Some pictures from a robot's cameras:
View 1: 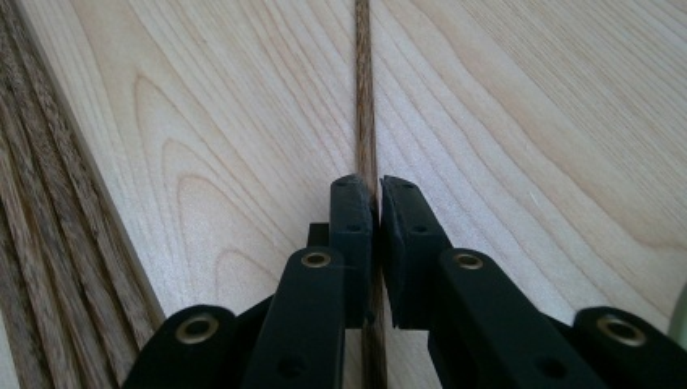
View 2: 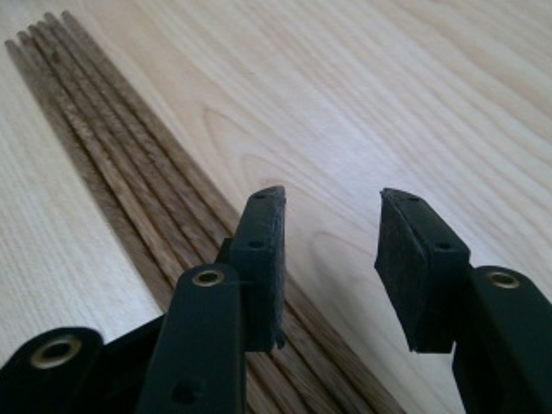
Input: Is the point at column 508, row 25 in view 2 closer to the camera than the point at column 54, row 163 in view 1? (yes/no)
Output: no
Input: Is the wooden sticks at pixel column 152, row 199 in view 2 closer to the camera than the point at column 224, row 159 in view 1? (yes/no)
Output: no
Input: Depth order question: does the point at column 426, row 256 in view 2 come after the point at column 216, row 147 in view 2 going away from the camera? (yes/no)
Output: no
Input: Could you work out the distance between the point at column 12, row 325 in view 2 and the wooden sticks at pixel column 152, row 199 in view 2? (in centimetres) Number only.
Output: 6.3
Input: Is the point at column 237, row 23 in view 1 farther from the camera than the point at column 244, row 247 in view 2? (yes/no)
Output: yes
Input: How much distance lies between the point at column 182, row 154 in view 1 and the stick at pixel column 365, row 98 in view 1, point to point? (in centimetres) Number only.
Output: 6.7
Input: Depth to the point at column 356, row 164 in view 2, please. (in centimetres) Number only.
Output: 14.9
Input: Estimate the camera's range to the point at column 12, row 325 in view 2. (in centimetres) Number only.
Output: 13.6
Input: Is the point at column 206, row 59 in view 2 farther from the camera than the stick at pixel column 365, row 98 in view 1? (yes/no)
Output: yes
